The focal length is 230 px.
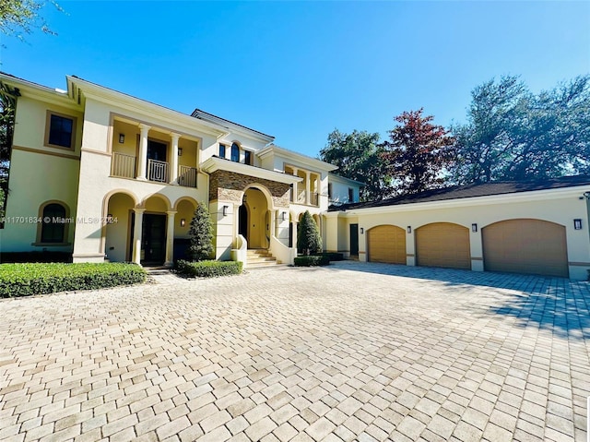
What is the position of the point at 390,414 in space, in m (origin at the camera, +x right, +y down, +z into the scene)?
(0.91, 1.85, 2.23)

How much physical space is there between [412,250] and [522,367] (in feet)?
36.5

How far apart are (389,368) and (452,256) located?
11.6 metres

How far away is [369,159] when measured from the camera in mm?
25984

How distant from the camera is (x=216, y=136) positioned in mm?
13109

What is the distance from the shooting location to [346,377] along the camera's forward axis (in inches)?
112

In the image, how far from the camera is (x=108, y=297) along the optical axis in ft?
20.8

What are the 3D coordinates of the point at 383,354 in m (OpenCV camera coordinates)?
(1.31, 1.96, 3.42)

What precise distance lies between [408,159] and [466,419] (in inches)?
963

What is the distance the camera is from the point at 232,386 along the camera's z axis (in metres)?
2.67

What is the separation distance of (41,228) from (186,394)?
12577 millimetres

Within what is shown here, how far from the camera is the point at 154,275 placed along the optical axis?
31.1ft

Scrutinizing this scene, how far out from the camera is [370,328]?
443 cm

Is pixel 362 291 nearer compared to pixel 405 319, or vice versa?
pixel 405 319

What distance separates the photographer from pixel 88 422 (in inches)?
83.6

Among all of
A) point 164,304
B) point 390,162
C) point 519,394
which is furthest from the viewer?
point 390,162

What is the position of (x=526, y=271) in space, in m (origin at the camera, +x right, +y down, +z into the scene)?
(10.08, 2.20, 10.12)

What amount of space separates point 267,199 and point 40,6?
10.6m

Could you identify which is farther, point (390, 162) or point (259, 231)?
point (390, 162)

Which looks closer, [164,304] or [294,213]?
[164,304]

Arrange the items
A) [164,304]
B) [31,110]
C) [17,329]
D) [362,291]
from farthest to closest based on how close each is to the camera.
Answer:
[31,110], [362,291], [164,304], [17,329]

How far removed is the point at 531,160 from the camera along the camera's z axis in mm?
21188

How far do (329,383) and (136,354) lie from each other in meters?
2.77
